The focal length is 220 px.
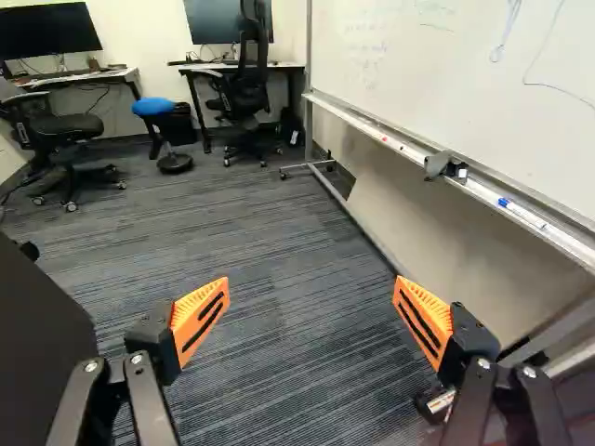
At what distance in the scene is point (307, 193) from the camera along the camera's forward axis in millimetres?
1906

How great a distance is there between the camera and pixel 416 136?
2.736 feet

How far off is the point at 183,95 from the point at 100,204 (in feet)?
5.44

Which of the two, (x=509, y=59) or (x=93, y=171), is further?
(x=93, y=171)

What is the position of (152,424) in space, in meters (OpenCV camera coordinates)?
(-0.056, 0.070, 0.078)

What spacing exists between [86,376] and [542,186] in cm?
81.7

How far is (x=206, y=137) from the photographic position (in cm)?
266.2

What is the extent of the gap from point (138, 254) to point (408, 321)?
5.371 feet

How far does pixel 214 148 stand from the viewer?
267.2 centimetres

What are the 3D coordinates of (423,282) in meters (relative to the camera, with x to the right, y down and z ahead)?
(0.612, 0.254, 1.142)

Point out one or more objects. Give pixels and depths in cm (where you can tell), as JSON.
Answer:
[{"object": "big whiteboard", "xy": [445, 74], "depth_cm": 68.5}, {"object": "streaky grey carpet", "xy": [214, 232], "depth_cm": 151.9}, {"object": "desk", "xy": [88, 78], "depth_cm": 182.1}, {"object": "monitor", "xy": [52, 30]}, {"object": "round stool", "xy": [152, 107], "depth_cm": 176.3}, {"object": "marker", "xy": [522, 213], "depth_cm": 55.5}]

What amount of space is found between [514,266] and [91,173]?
3.02 meters

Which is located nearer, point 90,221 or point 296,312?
point 296,312

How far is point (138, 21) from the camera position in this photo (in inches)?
81.87

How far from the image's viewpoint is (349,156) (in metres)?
1.94

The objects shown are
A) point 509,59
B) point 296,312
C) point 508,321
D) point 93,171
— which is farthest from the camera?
point 93,171

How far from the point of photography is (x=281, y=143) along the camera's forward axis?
9.247 feet

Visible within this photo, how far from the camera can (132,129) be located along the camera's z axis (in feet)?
8.73
